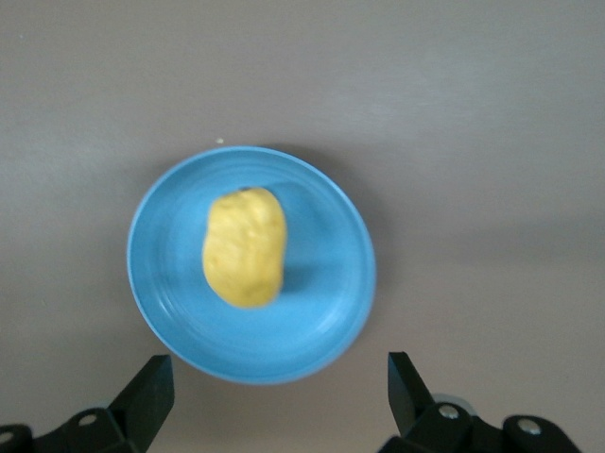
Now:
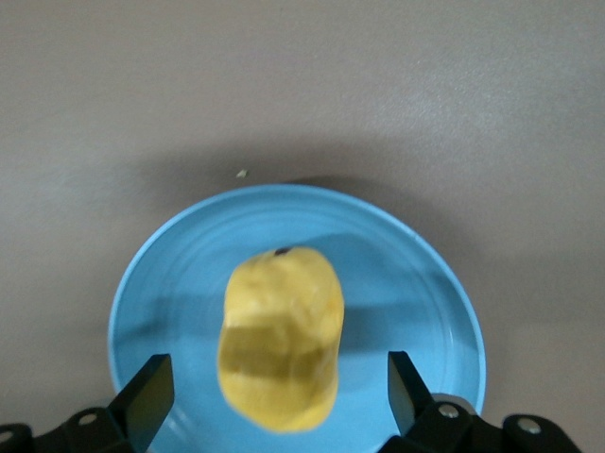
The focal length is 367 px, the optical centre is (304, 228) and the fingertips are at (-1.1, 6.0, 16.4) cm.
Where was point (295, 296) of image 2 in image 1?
[252, 215]
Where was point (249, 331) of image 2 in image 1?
[222, 236]
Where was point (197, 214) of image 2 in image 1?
[190, 165]
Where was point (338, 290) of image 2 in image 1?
[281, 214]
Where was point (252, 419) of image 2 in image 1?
[224, 294]
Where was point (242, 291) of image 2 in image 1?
[219, 211]
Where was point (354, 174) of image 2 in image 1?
[302, 143]
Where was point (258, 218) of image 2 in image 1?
[231, 169]
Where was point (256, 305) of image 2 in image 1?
[228, 219]
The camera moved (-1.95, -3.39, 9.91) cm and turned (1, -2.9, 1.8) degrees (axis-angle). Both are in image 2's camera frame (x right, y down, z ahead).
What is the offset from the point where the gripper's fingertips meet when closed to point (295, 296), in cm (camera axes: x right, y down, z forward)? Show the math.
In image 1: (252, 215)
Lens distortion: small
With the camera's turn undone = (252, 215) rotated by (-1, 2.9, -1.8) degrees = (271, 223)
Disparity in y = 223 - 296 = -73 px
Pixels from centre = 223 - 228 = -5 px
Depth = (focal length * move down - pixels from centre * move ahead) / disparity = (367 * (-3.39) - (-5) * 9.91) / (-73) = (-1244.13 - (-49.55)) / (-73) = -1194.58 / (-73) = 16.4 cm
Right of the camera = (x - centre x) * depth / focal length = (295 - 304) * 16.4 / 367 = -0.4 cm
Down from the camera = (y - centre y) * depth / focal length = (296 - 228) * 16.4 / 367 = 3.0 cm
Offset = (right, down, depth) - fingertips = (-0.4, 3.0, 16.4) - (-1.1, 6.0, 16.4) = (0.7, -3.0, 0.0) cm
Would the fingertips close on that exact spot? no
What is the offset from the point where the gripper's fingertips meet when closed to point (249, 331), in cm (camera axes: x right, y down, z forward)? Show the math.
In image 1: (222, 236)
Lens distortion: small
With the camera's turn undone = (222, 236) rotated by (-1, 2.9, -1.8) degrees = (242, 245)
Disparity in y = 245 - 331 = -86 px
Pixels from centre = 245 - 228 = 17 px
Depth = (focal length * move down - pixels from centre * move ahead) / disparity = (367 * (-3.39) - 17 * 9.91) / (-86) = (-1244.13 - 168.47) / (-86) = -1412.6 / (-86) = 16.4 cm
Right of the camera = (x - centre x) * depth / focal length = (249 - 304) * 16.4 / 367 = -2.5 cm
Down from the camera = (y - centre y) * depth / focal length = (331 - 228) * 16.4 / 367 = 4.6 cm
Offset = (right, down, depth) - fingertips = (-2.5, 4.6, 16.4) - (-1.1, 6.0, 16.4) = (-1.4, -1.4, 0.0) cm
Would the fingertips close on that exact spot? maybe
